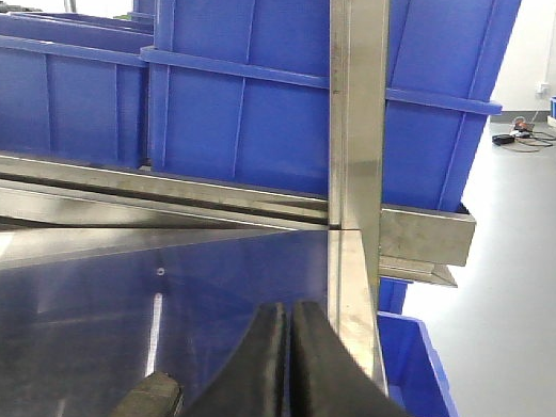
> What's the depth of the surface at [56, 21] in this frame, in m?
0.885
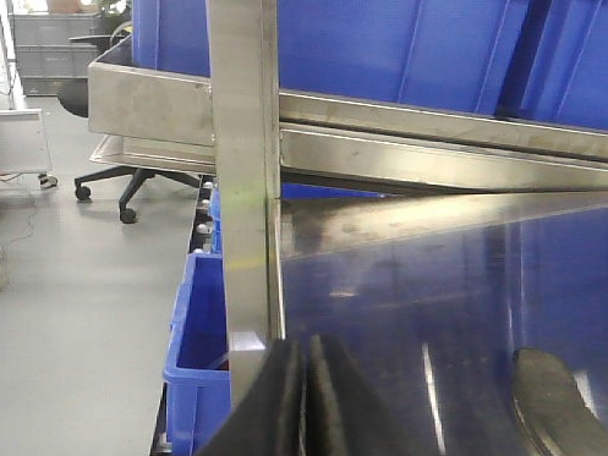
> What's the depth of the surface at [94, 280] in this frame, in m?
2.011
